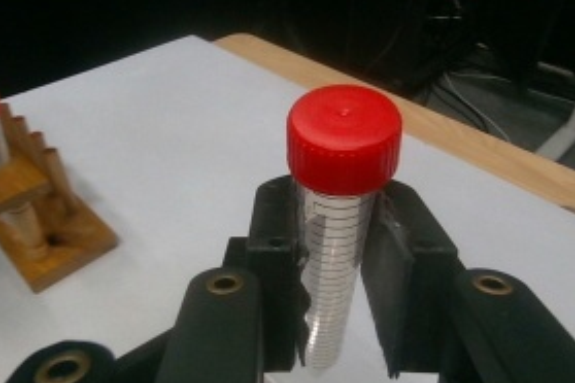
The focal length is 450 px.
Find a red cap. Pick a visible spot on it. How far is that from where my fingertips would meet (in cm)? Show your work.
Where the fingertips would meet: at (323, 217), depth ≈ 11.2 cm
Red cap: at (345, 136), depth ≈ 6.5 cm
Forward = object depth - fingertip depth = 6.5 - 11.2 = -4.7 cm
Right of the fingertips ≈ -0.1 cm
Down from the fingertips ≈ -1.4 cm
Straight-line distance = √(forward² + right² + down²) = √((-4.7)² + (-0.1)² + (-1.4)²) = 4.9 cm
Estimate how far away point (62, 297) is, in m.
0.31
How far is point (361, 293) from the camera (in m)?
0.32
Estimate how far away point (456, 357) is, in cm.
7.0
